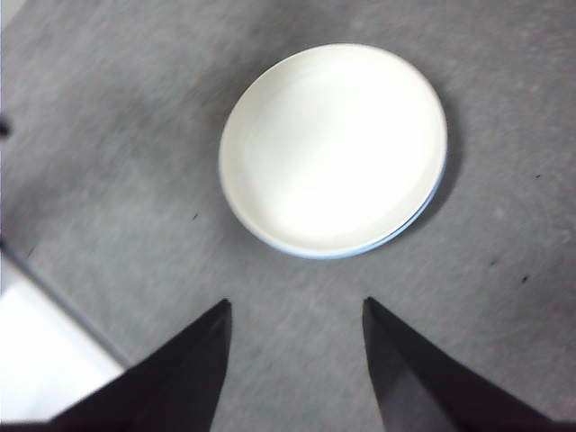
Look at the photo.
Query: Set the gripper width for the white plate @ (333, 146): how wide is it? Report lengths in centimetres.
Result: Roughly 20.7 cm.
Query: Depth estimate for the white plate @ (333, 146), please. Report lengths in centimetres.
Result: I'd estimate 38.7 cm.
